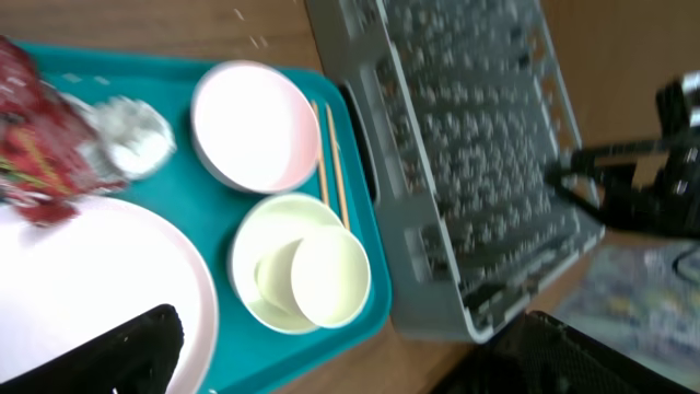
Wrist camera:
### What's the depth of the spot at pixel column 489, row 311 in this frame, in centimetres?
42.7

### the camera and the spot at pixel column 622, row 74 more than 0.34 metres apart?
Yep

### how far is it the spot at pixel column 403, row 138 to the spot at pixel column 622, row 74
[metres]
0.664

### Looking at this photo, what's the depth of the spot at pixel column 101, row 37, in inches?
11.7

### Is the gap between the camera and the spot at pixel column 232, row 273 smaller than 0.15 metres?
Nope

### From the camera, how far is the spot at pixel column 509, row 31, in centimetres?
74.1

